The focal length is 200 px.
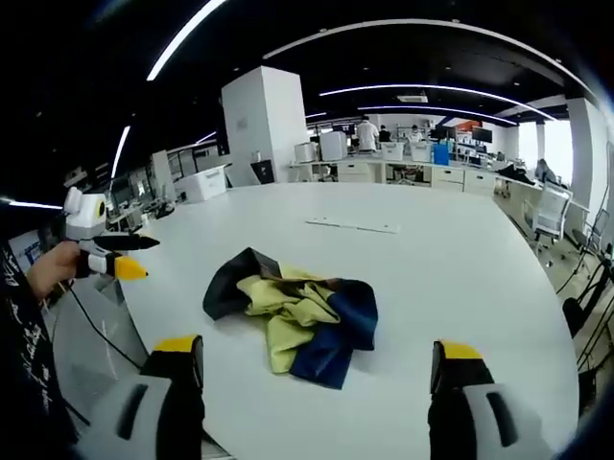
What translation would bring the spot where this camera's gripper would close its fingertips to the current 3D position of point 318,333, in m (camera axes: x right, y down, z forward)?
(-0.007, 0.058, 0.119)

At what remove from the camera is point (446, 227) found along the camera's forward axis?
51.0 centimetres

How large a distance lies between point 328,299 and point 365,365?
0.333 ft

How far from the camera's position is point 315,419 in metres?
0.159

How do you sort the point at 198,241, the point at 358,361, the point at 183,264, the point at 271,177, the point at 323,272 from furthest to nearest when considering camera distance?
the point at 271,177, the point at 198,241, the point at 183,264, the point at 323,272, the point at 358,361

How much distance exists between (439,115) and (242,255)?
7062 mm

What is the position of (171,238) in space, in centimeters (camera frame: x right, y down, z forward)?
(-64.4, -3.9, 73.9)

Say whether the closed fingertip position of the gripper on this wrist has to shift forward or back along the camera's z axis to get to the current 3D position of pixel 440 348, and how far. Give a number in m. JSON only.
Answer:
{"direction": "back", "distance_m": 0.051}

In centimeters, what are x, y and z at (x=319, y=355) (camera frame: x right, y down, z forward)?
(0.6, 13.3, 22.3)

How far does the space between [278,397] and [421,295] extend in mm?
270

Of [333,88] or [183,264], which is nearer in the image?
[183,264]

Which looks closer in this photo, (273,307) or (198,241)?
(273,307)

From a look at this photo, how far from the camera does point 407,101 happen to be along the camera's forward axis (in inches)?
176.02

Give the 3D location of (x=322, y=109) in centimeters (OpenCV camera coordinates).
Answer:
(24.8, -444.3, 544.3)

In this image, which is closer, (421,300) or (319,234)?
(421,300)

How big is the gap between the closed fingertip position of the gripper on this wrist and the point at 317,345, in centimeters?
12.6

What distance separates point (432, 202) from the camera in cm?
71.4

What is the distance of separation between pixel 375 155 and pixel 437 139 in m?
3.455

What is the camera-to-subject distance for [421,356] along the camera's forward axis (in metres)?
0.207

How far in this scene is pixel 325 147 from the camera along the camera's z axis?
234.9 centimetres

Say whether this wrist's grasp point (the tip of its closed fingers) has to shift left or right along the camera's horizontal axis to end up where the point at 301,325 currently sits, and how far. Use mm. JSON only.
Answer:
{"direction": "left", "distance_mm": 29}

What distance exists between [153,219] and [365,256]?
1.630 metres

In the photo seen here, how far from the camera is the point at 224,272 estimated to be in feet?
1.130

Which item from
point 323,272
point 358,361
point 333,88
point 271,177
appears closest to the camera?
point 358,361

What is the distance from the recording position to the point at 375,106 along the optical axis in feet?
16.879

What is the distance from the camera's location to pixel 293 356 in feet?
0.771

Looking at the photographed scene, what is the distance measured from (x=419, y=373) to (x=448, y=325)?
0.095 metres
